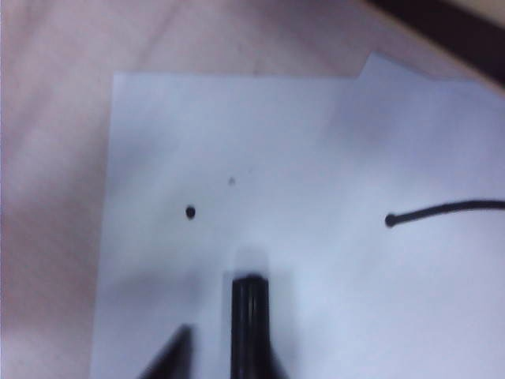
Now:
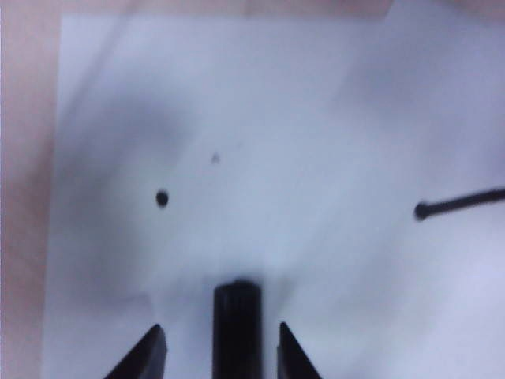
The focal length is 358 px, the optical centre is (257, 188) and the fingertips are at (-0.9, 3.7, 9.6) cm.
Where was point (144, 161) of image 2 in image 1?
[176, 183]
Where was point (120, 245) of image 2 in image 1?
[157, 248]
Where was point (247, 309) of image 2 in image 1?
[259, 296]
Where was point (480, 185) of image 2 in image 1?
[435, 200]
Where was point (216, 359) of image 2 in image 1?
[234, 340]
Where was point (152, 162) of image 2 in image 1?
[183, 184]
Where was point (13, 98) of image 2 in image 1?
[74, 135]
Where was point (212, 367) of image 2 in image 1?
[231, 347]
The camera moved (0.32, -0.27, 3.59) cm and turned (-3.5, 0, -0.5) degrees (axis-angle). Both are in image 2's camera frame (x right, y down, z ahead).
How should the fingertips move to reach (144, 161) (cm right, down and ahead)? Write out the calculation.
Match in image 1: (176, 183)
Lens distortion: small
Corrected for the turn = (176, 183) rotated by (3.5, 0, 0.5) degrees = (176, 160)
Disparity in x = 176 − 144 = 32 px
Pixels from centre = 176 − 257 = -81 px
Depth = (focal length × move right − pixels from centre × move ahead) / disparity = (358 × 0.32 − (-81) × 3.59) / 32 = (114.56 − (-290.79)) / 32 = 405.35 / 32 = 12.7 cm
Right of the camera = (x − centre x) × depth / focal length = (144 − 257) × 12.7 / 358 = -4.0 cm
Down from the camera = (y − centre y) × depth / focal length = (161 − 188) × 12.7 / 358 = -1.0 cm
Offset = (right, down, depth) − fingertips = (-4.0, -1.0, 12.7) − (-0.9, 3.7, 9.6) = (-3.1, -4.7, 3.1) cm
Between the fingers? no
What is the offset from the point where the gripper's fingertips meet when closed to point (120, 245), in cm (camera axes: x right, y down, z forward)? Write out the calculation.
Match in image 1: (157, 248)
Lens distortion: small
Corrected for the turn = (157, 248) rotated by (3.5, 0, 0.5) degrees = (157, 225)
Disparity in x = 157 − 120 = 37 px
Pixels from centre = 157 − 257 = -100 px
Depth = (focal length × move right − pixels from centre × move ahead) / disparity = (358 × 0.32 − (-100) × 3.59) / 37 = (114.56 − (-359)) / 37 = 473.56 / 37 = 12.8 cm
Right of the camera = (x − centre x) × depth / focal length = (120 − 257) × 12.8 / 358 = -4.9 cm
Down from the camera = (y − centre y) × depth / focal length = (245 − 188) × 12.8 / 358 = 2.0 cm
Offset = (right, down, depth) − fingertips = (-4.9, 2.0, 12.8) − (-0.9, 3.7, 9.6) = (-4.0, -1.7, 3.2) cm
Between the fingers? no
